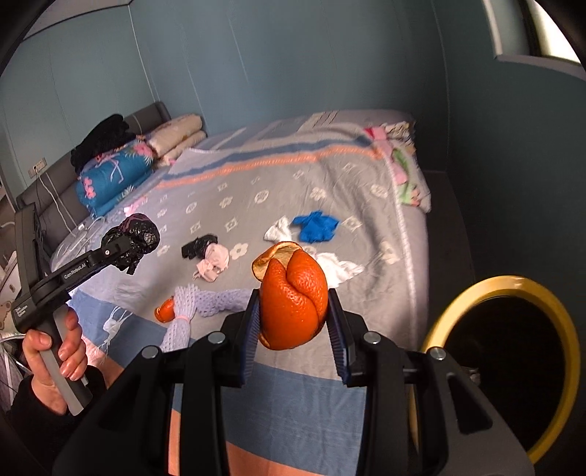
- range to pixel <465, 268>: 31 inches
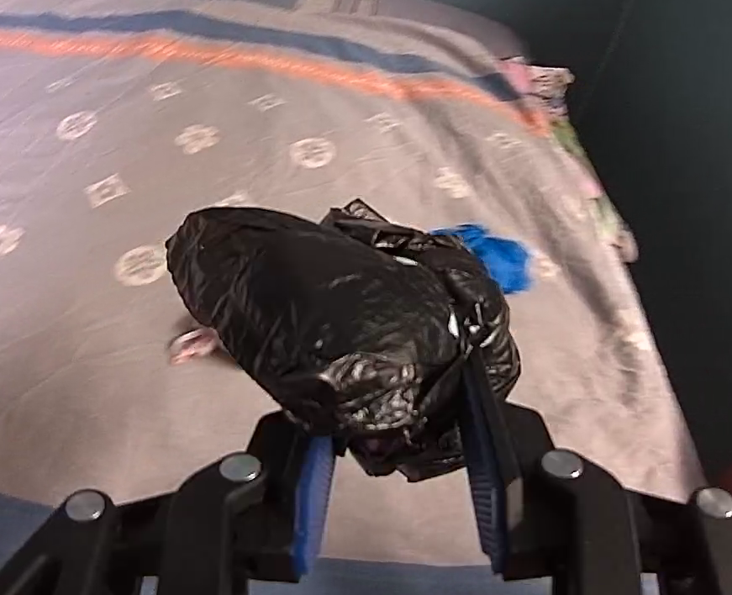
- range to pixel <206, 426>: 13 inches
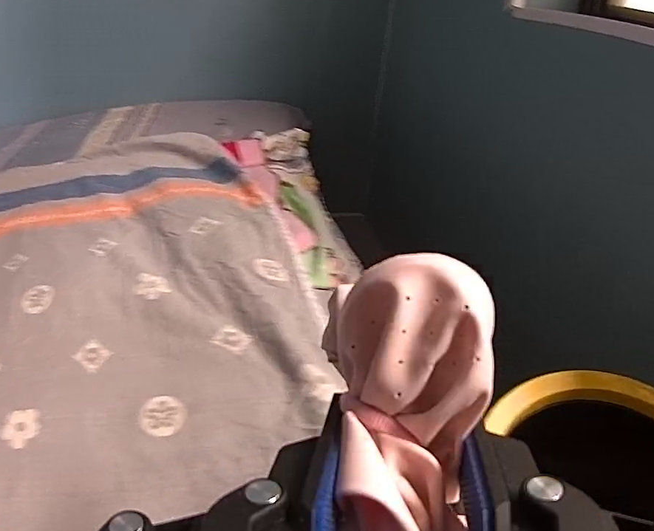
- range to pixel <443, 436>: 4 inches
